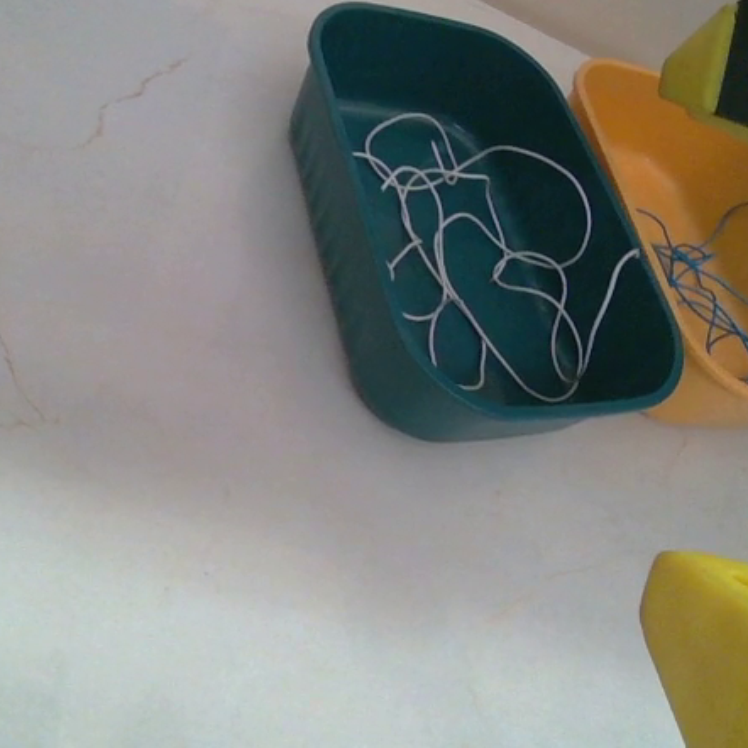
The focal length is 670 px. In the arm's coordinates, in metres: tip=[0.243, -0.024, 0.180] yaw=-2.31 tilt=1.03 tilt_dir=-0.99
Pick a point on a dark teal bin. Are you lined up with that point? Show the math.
Dark teal bin: at (385, 61)
Going straight down, the gripper lands at: (126, 674)
Error right in the picture ≈ 0.105 m
Error up in the picture ≈ 0.321 m
Picture right, in the arm's axes = (cos(yaw), sin(yaw)) = (cos(-2.31), sin(-2.31)) = (-0.674, -0.739)
Picture up, in the arm's axes = (-sin(yaw), cos(yaw)) = (0.739, -0.674)
Move = error right × picture right + error up × picture up = 0.105 × (-0.674, -0.739) + 0.321 × (0.739, -0.674) = (0.166, -0.294) m
Goal = tip + move = (0.243, -0.024) + (0.166, -0.294) = (0.409, -0.318) m
Distance to move = √(0.166² + (-0.294)²) = 0.338 m
Lined up (within 0.02 m)? 0.338 ≥ 0.02, so no
